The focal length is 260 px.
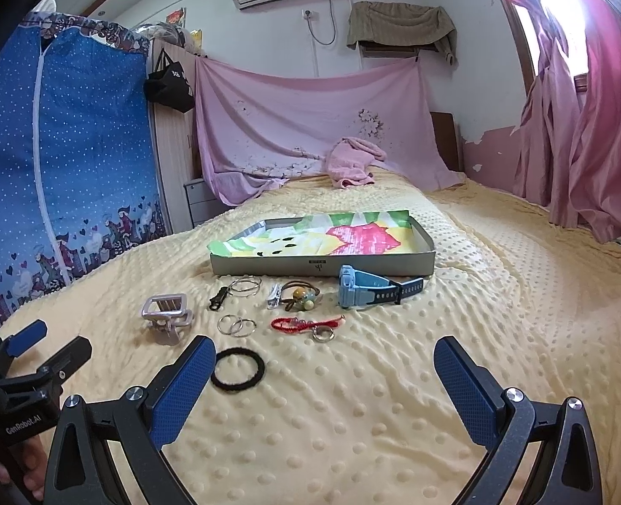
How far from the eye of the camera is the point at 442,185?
54.04 inches

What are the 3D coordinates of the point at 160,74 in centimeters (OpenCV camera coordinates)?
(-85.8, -101.1, 102.3)

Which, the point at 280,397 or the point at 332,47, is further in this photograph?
the point at 332,47

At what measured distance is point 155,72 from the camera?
40.12 inches

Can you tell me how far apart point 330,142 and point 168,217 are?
1.140m

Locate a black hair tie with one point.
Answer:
[237,370]

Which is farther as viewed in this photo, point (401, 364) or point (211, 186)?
point (211, 186)

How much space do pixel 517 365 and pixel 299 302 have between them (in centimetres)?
23.9

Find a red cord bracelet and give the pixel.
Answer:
[304,323]

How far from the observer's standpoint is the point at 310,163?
1495mm

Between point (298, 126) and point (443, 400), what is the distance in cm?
180.1

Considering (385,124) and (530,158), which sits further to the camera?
(385,124)

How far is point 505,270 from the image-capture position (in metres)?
0.432

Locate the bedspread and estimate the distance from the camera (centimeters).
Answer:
[489,317], 22.3 centimeters

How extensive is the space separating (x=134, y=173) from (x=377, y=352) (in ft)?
4.305

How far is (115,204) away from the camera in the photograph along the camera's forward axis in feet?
2.932

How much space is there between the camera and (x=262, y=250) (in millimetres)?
499

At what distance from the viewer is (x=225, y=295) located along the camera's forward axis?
327 millimetres

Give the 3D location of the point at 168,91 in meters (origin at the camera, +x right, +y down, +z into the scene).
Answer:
(-0.786, -0.892, 1.066)

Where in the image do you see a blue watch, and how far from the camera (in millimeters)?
[363,292], 274 millimeters

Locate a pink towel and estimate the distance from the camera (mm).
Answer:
(354, 157), 1359 mm

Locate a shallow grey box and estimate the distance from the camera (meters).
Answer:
(321, 268), 0.357 meters

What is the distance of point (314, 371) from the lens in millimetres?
190
